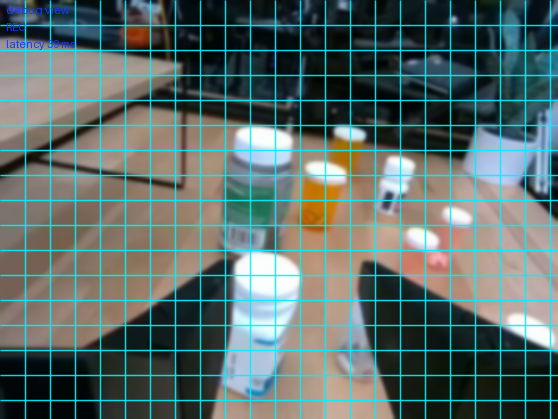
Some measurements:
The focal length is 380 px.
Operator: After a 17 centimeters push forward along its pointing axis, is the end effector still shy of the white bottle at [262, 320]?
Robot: No.
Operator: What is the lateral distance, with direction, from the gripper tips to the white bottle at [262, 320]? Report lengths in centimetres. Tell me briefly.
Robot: 1.2 centimeters left or so.
